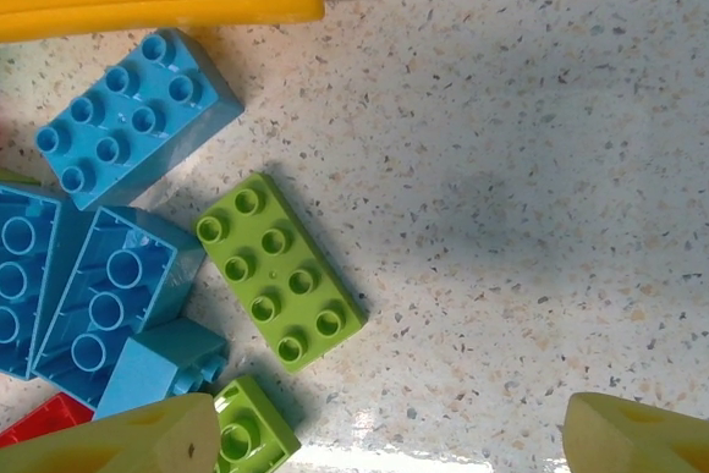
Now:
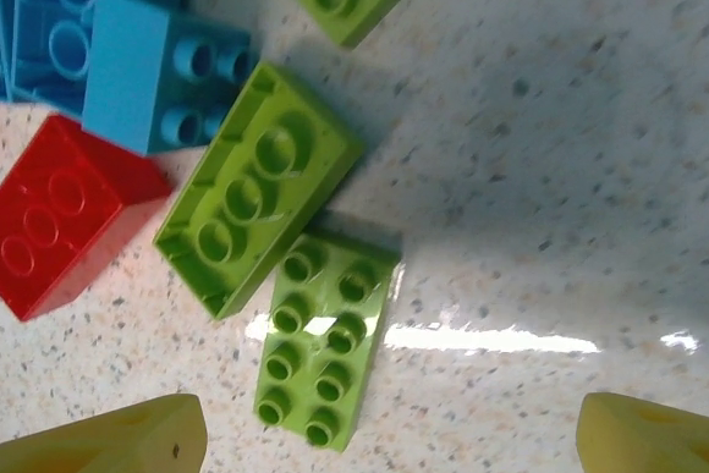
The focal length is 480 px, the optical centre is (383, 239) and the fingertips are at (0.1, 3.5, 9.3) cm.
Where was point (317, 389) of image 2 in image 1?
out of view
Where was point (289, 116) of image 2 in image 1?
[244, 411]
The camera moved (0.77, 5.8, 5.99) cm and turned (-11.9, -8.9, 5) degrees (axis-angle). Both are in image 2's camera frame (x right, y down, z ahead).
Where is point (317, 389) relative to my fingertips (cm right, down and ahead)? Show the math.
In image 1: out of view, so can't triangulate
Depth by eye ≈ 13.5 cm
Right of the camera = (x - centre x) * depth / focal length = (317 - 383) * 13.5 / 480 = -1.9 cm
Down from the camera = (y - centre y) * depth / focal length = (389 - 239) * 13.5 / 480 = 4.2 cm
Offset = (right, down, depth) - fingertips = (-1.9, 4.2, 13.5) - (0.1, 3.5, 9.3) = (-2.0, 0.7, 4.2) cm
Would closing now pinch that exact spot? no
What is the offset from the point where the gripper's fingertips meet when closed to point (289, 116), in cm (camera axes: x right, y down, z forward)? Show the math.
In image 1: (244, 411)
Lens distortion: small
Corrected for the turn = (244, 411) rotated by (11.9, 8.9, -5) degrees = (337, 309)
Disparity in y = 309 - 116 = 193 px
Pixels from centre = 309 - 239 = 70 px
Depth = (focal length * move down - pixels from centre * move ahead) / disparity = (480 * 5.8 - 70 * 5.99) / 193 = (2784 - 419.3) / 193 = 2364.7 / 193 = 12.3 cm
Right of the camera = (x - centre x) * depth / focal length = (289 - 383) * 12.3 / 480 = -2.4 cm
Down from the camera = (y - centre y) * depth / focal length = (116 - 239) * 12.3 / 480 = -3.2 cm
Offset = (right, down, depth) - fingertips = (-2.4, -3.2, 12.3) - (0.1, 3.5, 9.3) = (-2.5, -6.7, 3.0) cm
Would closing now pinch that exact spot? no
